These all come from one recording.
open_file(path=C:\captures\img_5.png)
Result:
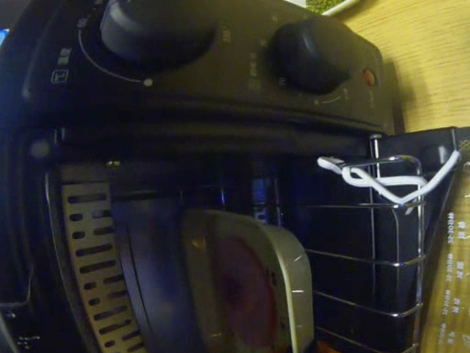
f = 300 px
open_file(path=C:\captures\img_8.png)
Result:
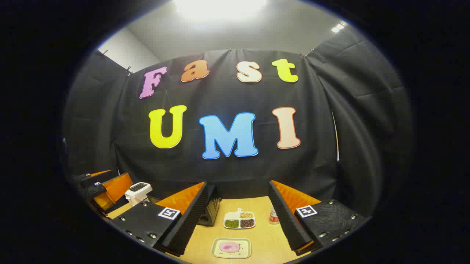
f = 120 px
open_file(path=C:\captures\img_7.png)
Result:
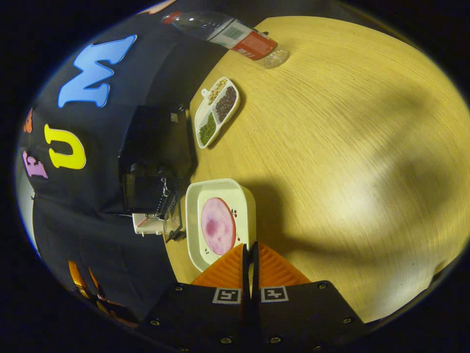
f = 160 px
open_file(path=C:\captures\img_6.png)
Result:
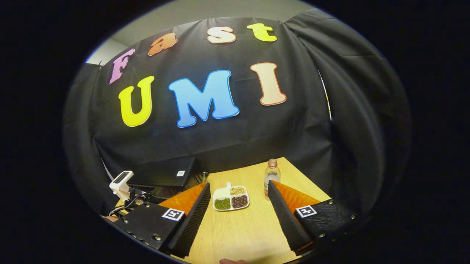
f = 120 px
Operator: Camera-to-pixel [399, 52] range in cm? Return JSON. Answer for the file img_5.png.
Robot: {"result_cm": 15.3}
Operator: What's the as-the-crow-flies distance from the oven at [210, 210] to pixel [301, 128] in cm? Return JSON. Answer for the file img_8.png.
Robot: {"result_cm": 77.3}
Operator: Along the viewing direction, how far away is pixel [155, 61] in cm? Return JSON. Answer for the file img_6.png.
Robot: {"result_cm": 46.5}
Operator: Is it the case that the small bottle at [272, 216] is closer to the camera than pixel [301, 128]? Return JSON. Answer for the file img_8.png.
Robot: {"result": true}
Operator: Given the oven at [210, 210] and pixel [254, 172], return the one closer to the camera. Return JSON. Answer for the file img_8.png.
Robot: {"result": "oven at [210, 210]"}
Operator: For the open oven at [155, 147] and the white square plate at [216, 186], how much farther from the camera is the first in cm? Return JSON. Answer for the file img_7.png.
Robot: {"result_cm": 13.1}
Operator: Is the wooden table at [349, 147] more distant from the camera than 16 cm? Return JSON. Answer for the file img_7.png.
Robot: {"result": false}
